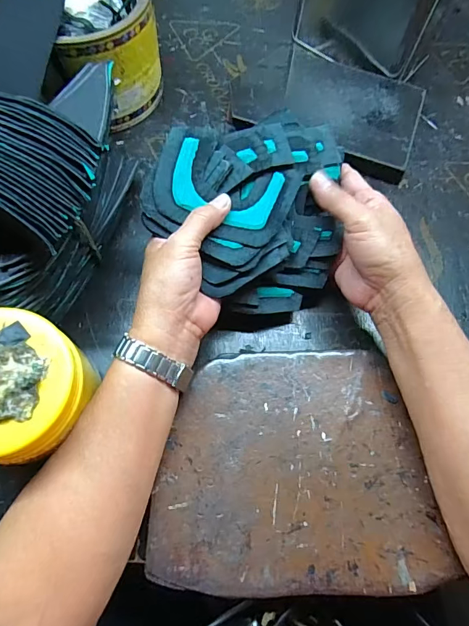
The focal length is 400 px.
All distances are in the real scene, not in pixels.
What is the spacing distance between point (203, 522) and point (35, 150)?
28.6cm

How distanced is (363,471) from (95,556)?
0.198 meters

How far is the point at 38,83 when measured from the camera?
33.0 centimetres

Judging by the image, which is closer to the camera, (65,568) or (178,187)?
(65,568)

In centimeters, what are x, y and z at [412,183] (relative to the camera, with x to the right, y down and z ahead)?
(19.6, -14.3, 44.3)

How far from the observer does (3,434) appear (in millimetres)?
237

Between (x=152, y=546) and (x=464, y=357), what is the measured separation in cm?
25.9

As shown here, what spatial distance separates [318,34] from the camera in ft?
1.691

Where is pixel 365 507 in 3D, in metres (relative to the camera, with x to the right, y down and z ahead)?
(0.098, 0.146, 0.300)

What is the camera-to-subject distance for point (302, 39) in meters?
0.515

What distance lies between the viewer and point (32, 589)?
23.1 cm

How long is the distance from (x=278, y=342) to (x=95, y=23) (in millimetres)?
345

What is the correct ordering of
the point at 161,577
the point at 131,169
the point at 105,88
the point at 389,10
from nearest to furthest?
the point at 161,577
the point at 105,88
the point at 131,169
the point at 389,10

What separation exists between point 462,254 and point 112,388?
36.3 cm

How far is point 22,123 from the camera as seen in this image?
27.2cm

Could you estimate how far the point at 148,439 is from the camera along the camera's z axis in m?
0.276

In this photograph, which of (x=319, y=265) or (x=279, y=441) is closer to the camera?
(x=279, y=441)

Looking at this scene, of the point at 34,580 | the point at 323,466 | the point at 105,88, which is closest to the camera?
the point at 34,580

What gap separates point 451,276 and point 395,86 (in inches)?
9.44

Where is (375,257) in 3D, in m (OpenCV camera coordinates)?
(0.104, -0.041, 0.296)

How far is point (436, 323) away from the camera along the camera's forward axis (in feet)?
0.946

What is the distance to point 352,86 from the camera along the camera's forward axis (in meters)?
0.464

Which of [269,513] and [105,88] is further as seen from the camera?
[105,88]
